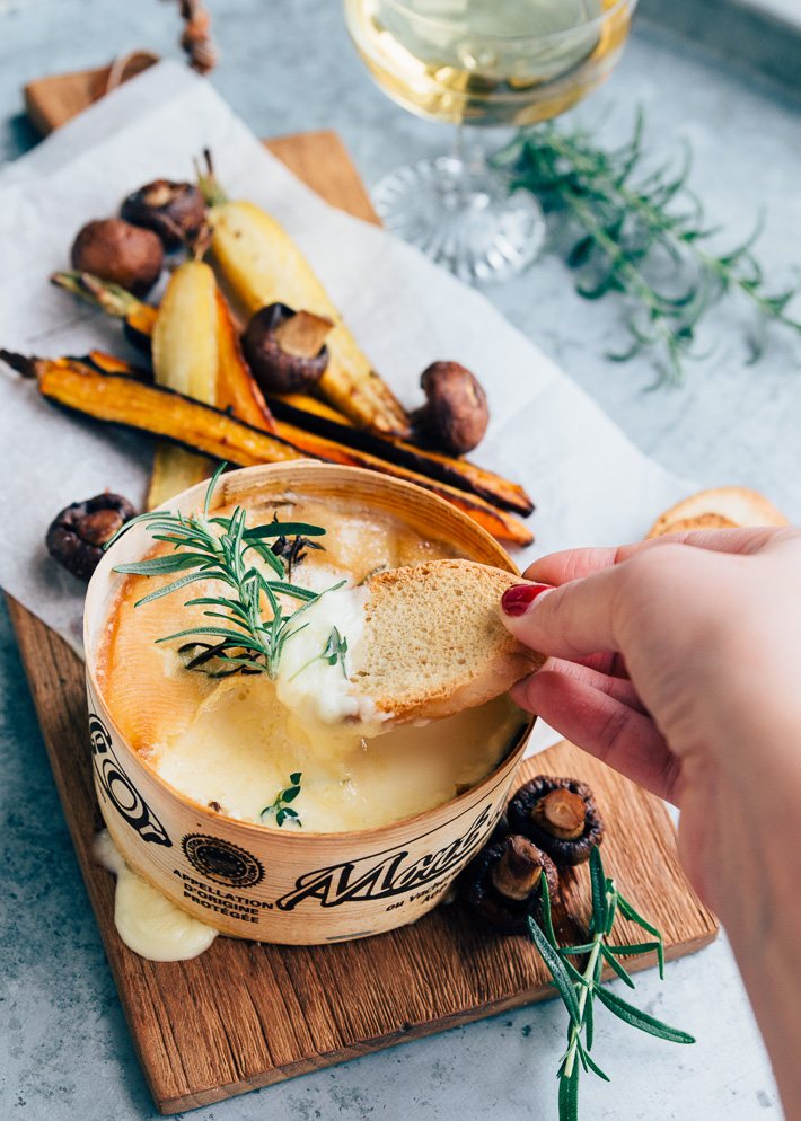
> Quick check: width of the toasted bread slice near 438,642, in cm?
5.0 centimeters
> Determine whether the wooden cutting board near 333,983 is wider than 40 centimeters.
no
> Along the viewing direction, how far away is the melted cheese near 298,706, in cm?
38.5 centimeters
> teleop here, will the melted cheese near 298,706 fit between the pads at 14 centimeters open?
yes
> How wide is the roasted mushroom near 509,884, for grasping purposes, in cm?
2.7 centimeters
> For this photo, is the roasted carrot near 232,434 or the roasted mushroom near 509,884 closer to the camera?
the roasted mushroom
